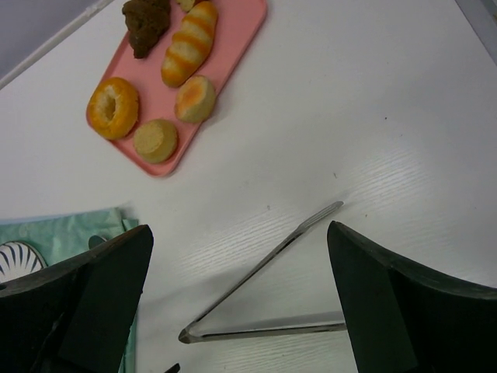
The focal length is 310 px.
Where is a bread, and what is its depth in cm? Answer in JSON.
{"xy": [190, 47], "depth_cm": 42.6}
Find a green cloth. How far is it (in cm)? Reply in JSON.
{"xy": [59, 238], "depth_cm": 51.5}
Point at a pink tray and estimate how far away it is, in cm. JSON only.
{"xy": [242, 17], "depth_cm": 43.7}
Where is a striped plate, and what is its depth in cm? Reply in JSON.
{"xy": [21, 260], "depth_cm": 54.4}
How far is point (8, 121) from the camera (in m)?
0.628
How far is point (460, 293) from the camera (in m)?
0.060
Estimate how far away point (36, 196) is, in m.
0.564
